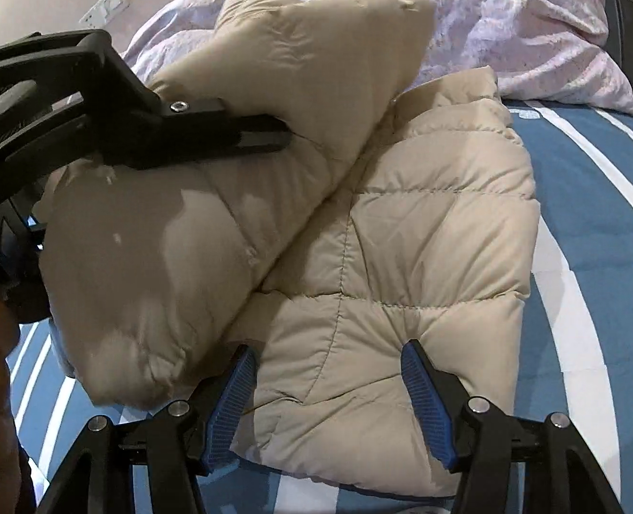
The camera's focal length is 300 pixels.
- Camera distance of the spot at pixel [378, 465]? Report lengths in centimeters.
- approximately 8.4 cm
- Measure the spot at pixel [576, 296] to the spot at pixel [487, 329], straight line. Report lengths in centimeters.
- approximately 9.2 cm
- Distance between the spot at pixel [469, 276] and the spot at pixel [378, 465] please
Report lengths in centimeters.
- approximately 7.7 cm
- how far the spot at pixel [280, 358] from the spot at pixel [330, 444]
Report lengths in centimeters.
- approximately 4.1 cm
- Distance of the spot at pixel [330, 444] from the lens? Report lengths in centimeters.
- approximately 9.5 cm
- depth of the spot at pixel [469, 276]
Report lengths in centimeters.
- approximately 9.9 cm
- What depth does the camera see the spot at pixel [487, 329] at? Report lengths in centimeters.
- approximately 8.8 cm
- Where along the depth axis is the spot at pixel [576, 296], counting from the camera? Report lengths in centimeters.
- approximately 11.8 cm
